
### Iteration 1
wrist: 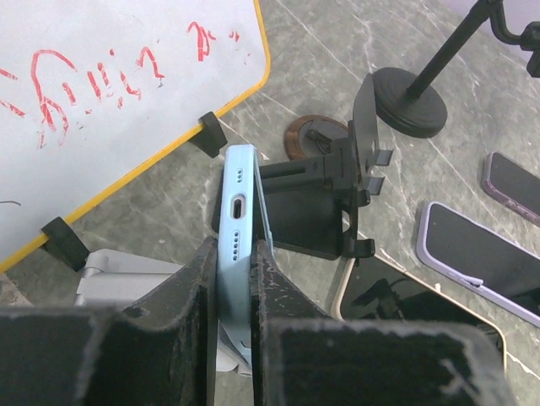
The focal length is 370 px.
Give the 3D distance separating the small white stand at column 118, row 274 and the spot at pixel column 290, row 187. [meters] 0.13
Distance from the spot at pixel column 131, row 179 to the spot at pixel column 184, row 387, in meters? 0.23
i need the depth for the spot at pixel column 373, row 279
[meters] 0.31
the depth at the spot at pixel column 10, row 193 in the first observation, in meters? 0.20
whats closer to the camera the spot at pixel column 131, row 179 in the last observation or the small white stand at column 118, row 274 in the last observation small white stand at column 118, row 274 in the last observation

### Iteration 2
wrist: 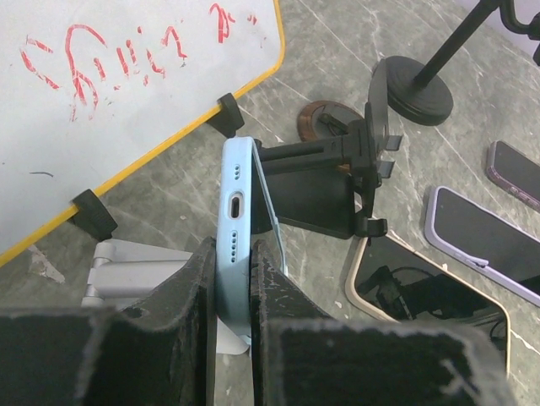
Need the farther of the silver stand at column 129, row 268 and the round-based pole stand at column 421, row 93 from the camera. round-based pole stand
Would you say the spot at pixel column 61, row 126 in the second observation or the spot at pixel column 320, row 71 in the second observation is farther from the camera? spot at pixel column 320, row 71 in the second observation
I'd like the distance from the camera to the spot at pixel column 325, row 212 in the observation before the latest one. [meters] 0.34
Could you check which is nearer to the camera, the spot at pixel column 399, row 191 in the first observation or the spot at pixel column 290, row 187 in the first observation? spot at pixel column 290, row 187 in the first observation
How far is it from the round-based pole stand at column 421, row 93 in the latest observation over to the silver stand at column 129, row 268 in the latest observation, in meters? 0.41
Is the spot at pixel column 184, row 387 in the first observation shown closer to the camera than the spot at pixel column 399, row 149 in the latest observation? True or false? True
